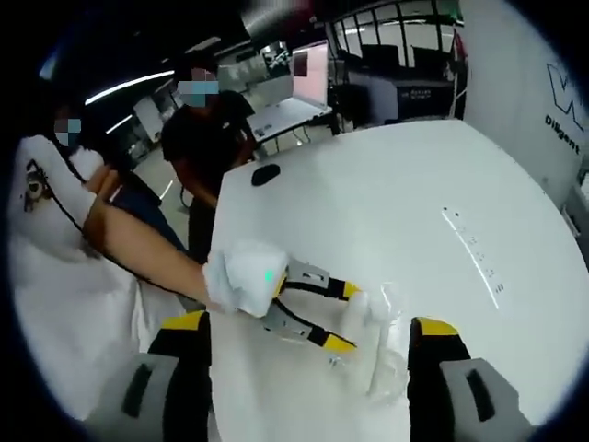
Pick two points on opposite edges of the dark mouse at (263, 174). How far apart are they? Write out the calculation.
True span ≈ 10.0 cm
Endpoints: (251, 183), (277, 165)
Apparent span = √((277 − 251)² + (183 − 165)²) = 32 px
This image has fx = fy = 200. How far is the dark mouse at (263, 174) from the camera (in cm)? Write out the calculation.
Depth = focal length × true span ÷ apparent span = 200 × 10.0 ÷ 32 = 62.5 cm
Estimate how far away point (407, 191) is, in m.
0.437
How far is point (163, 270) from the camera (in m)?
0.230
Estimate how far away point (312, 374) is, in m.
0.245
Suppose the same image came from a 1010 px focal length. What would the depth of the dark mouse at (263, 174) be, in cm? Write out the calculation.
Depth = focal length × true span ÷ apparent span = 1010 × 10.0 ÷ 32 = 315.6 cm
